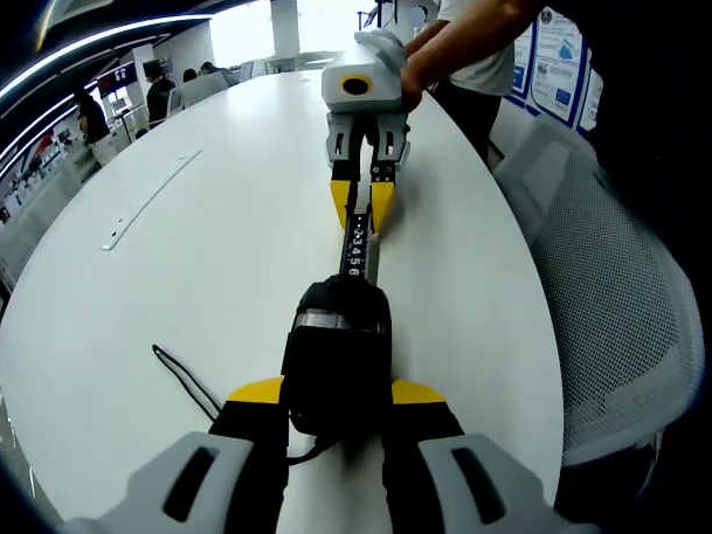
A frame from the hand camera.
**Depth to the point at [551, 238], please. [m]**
0.294

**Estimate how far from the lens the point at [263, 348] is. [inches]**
6.8

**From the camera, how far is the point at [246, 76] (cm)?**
306.5

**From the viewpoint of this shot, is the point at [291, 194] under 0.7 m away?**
Yes

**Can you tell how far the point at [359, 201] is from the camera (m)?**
0.287

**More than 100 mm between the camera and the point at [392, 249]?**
Yes

